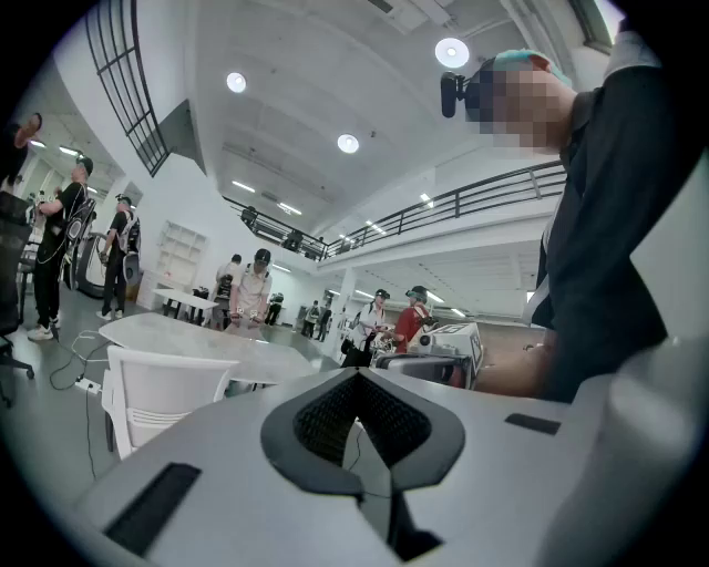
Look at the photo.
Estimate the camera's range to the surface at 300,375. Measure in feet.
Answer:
2.9
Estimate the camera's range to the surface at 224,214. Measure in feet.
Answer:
11.0
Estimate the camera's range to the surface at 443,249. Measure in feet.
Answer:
8.0
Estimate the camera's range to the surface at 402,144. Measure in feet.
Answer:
11.6
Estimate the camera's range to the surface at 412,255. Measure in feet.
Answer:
9.7
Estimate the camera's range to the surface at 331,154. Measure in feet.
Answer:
14.8
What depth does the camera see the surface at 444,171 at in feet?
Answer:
10.5
